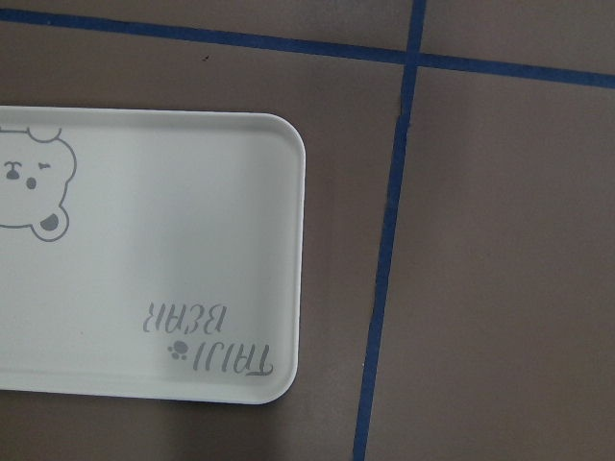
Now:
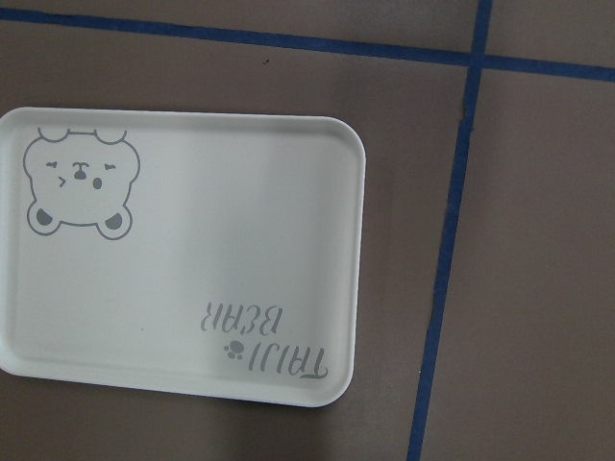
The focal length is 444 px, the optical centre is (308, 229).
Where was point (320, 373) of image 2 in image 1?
[265, 370]
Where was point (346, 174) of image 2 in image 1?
[287, 171]
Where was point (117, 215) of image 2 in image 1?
[53, 216]
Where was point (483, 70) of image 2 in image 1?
[419, 68]
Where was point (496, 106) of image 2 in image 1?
[431, 103]
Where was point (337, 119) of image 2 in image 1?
[277, 116]
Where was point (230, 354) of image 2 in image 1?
[174, 355]
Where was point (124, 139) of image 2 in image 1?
[59, 137]
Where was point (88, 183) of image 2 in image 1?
[22, 183]
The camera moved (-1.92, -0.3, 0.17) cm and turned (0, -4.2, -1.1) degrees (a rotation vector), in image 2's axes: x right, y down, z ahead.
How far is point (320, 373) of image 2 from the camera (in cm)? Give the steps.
Match in image 1: (265, 370)
Lens distortion: small
With the camera's turn undone = (265, 370) rotated by (0, 4.2, 1.1) degrees = (295, 369)
Disparity in x = 295 − 320 = -25 px
Pixels from centre = 295 − 308 = -13 px
Depth = (focal length × move right − pixels from centre × move ahead) / disparity = (444 × (-1.92) − (-13) × 0.17) / (-25) = (-852.48 − (-2.21)) / (-25) = -850.27 / (-25) = 34.0 cm
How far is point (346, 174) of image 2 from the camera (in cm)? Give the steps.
Match in image 1: (287, 171)
Lens distortion: small
With the camera's turn undone = (287, 171) rotated by (0, 4.2, 1.1) degrees = (321, 171)
Disparity in x = 321 − 346 = -25 px
Pixels from centre = 321 − 308 = 13 px
Depth = (focal length × move right − pixels from centre × move ahead) / disparity = (444 × (-1.92) − 13 × 0.17) / (-25) = (-852.48 − 2.21) / (-25) = -854.69 / (-25) = 34.2 cm
